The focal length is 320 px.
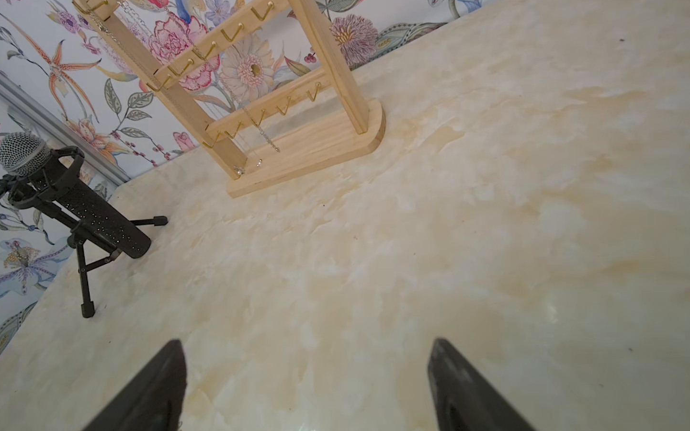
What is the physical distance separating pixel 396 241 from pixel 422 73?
23.0 centimetres

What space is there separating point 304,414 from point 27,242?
78.9 cm

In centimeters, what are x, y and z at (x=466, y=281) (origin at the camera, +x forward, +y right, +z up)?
(24.3, 8.3, -4.2)

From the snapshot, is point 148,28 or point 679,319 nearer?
point 679,319

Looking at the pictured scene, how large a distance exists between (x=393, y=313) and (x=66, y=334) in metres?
0.531

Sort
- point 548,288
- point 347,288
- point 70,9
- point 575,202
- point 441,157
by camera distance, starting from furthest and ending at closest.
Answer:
point 70,9
point 441,157
point 347,288
point 575,202
point 548,288

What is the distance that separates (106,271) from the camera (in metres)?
0.532

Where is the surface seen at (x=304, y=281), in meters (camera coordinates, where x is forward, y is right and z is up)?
(0.311, -0.041, -0.057)

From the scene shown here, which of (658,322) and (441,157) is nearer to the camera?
(658,322)

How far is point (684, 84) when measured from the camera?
0.251 m

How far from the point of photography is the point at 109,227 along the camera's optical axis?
0.447 m

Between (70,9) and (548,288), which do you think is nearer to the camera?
(548,288)

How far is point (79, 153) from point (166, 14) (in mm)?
266

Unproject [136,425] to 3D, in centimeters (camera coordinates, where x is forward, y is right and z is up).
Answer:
(6.9, -4.6, -4.2)

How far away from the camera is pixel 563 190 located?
0.815 feet

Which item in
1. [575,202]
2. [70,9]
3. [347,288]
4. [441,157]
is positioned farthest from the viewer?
[70,9]

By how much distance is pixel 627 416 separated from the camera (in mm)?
177

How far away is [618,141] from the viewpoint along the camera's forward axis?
0.250m

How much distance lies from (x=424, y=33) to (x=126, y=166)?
78.6cm

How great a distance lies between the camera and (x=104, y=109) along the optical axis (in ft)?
2.138

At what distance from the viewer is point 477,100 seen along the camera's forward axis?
337 mm

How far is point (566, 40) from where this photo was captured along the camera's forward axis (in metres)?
0.326

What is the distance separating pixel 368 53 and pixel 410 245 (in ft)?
1.197
